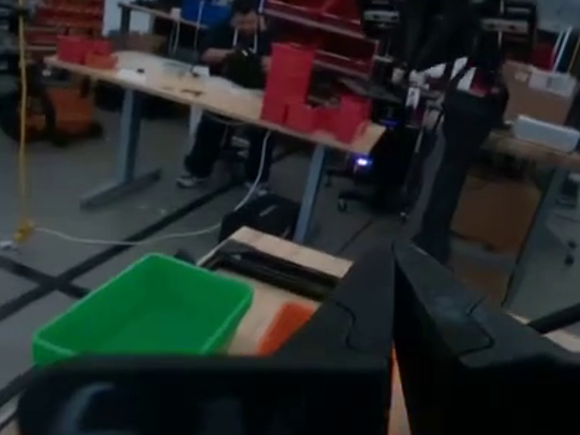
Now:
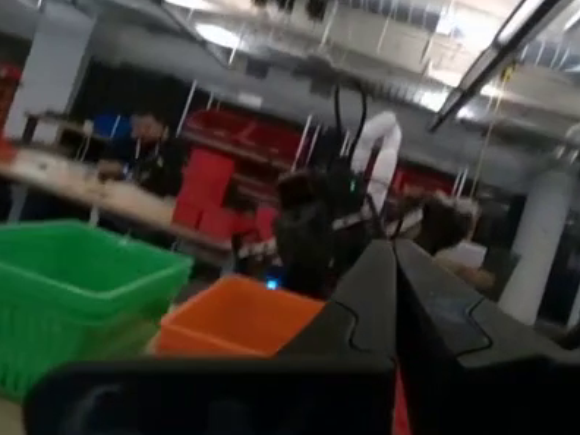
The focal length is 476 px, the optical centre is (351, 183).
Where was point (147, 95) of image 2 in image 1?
out of view
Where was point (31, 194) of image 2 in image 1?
[136, 95]
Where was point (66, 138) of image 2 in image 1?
[159, 26]
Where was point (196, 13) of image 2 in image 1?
out of view
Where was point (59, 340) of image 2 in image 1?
hidden
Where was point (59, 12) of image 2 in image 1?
out of view
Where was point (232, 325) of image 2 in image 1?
hidden
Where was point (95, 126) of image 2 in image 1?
[182, 12]
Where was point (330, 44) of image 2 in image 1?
out of view
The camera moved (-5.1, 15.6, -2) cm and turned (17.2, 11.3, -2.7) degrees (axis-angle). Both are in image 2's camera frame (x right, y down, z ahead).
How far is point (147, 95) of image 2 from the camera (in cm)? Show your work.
Same point in image 1: out of view, so can't triangulate
Depth ≈ 487.0 cm
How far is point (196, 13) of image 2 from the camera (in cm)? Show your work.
Same point in image 1: out of view, so can't triangulate
Depth ≈ 481.1 cm
